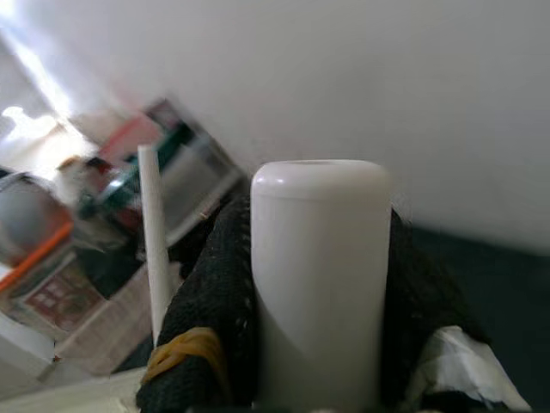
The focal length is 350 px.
From where the camera is, is the point at (400,15) the more distant one compared to the point at (296,42)? -> No.
What distance is the point at (202,143) from the camera at in mm? No need to be exact. Digits only. -> 934
Can you estimate how far the point at (321,78) is from the point at (428,27) in mm? No need to be exact. Digits only. -> 186
From the camera's viewpoint, is the point at (321,78) closer in than the point at (428,27)? -> No.
So how far is the point at (202,143) from the point at (373,42) in mm? No need to be exact. Digits only. -> 630
Can you tell how far the point at (373,42) is from the camera in mm? No need to be exact. Digits only. -> 385
